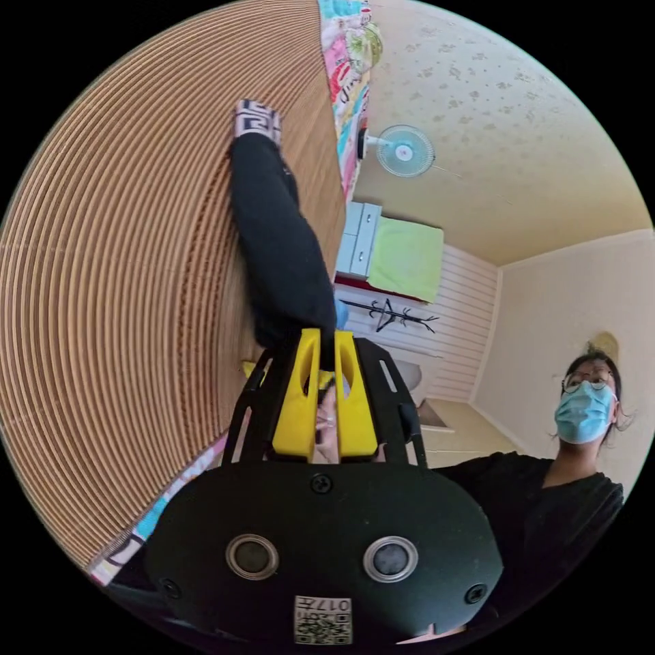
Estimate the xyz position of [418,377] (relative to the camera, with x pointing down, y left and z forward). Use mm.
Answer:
(625, -1243, 2496)

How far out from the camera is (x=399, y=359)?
8.134 feet

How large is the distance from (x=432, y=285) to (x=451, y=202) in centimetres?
103.1

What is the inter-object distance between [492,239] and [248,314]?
114.79 inches

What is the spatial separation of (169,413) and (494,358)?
3534 mm

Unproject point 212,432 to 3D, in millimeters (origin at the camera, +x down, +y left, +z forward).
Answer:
(155, 185, 244)

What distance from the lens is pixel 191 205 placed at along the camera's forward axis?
0.13m

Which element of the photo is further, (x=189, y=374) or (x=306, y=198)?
(x=306, y=198)

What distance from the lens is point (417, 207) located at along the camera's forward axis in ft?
5.98

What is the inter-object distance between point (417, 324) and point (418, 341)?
24.6 centimetres

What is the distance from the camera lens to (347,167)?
0.77 m

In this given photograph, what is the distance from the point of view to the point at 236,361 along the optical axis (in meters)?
0.30

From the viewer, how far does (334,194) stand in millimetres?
678

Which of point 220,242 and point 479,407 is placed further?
point 479,407

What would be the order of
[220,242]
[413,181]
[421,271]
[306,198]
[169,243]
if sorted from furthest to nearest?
1. [421,271]
2. [413,181]
3. [306,198]
4. [220,242]
5. [169,243]

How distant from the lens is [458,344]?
2557mm

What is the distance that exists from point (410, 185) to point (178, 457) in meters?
2.32

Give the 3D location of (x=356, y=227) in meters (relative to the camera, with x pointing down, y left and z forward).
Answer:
(-1.216, -0.301, 2.006)

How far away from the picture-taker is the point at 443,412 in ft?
7.28

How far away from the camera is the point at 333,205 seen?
0.72 metres

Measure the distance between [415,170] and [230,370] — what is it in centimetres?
148.8

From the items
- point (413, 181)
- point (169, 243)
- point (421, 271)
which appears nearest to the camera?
point (169, 243)
